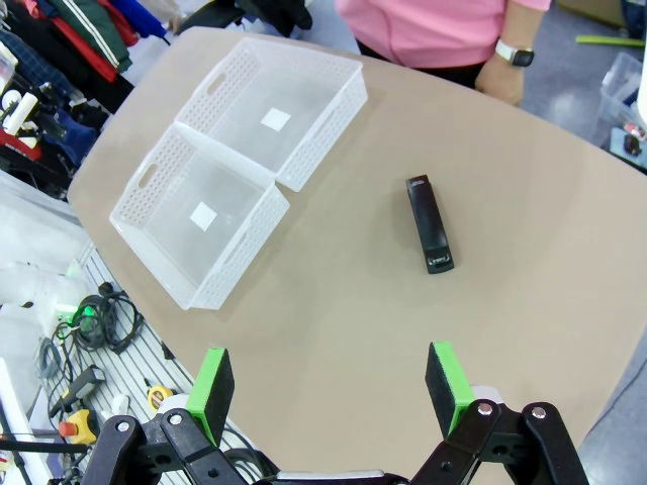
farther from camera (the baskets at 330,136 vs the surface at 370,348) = baskets at 330,136
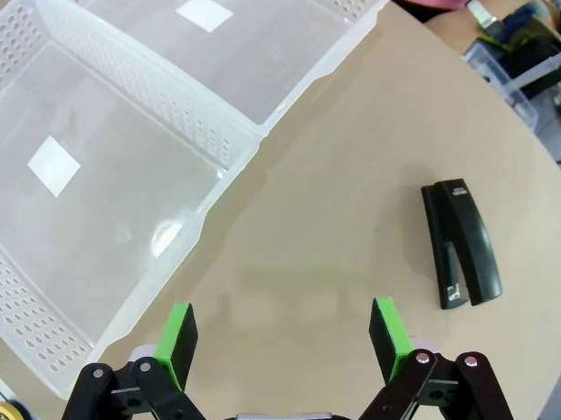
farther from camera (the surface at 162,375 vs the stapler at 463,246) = stapler at 463,246
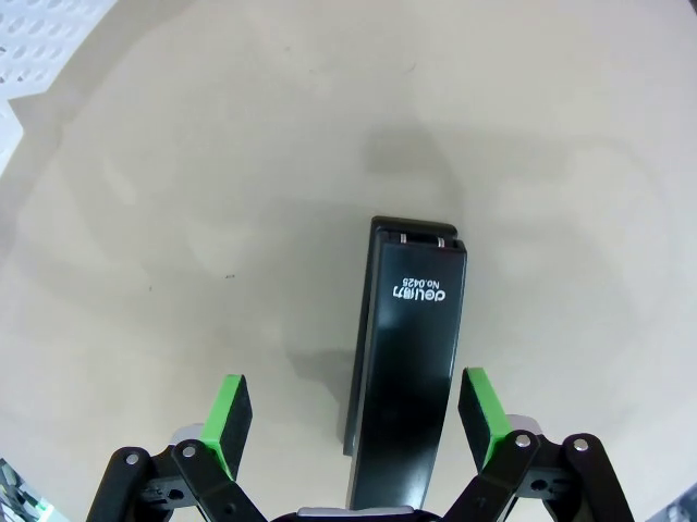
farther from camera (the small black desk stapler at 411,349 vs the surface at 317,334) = surface at 317,334
